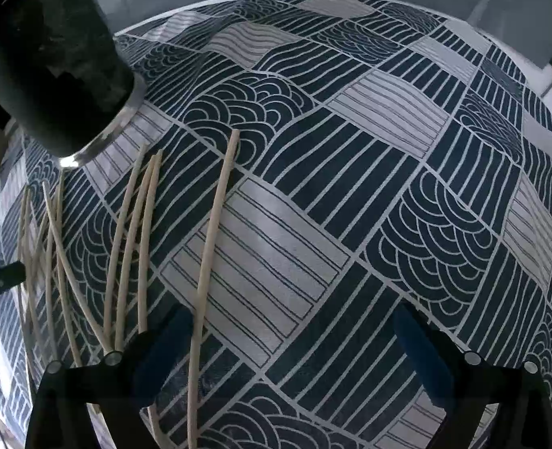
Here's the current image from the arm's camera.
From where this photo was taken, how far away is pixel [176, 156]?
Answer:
About 5.8 inches from the camera.
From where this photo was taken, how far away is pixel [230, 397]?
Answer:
About 3.9 inches from the camera.
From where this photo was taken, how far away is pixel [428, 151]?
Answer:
About 5.4 inches from the camera.
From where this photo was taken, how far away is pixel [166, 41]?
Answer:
About 8.4 inches from the camera.
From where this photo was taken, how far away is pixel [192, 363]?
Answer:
About 4.1 inches from the camera.
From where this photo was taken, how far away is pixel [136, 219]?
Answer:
About 5.2 inches from the camera.
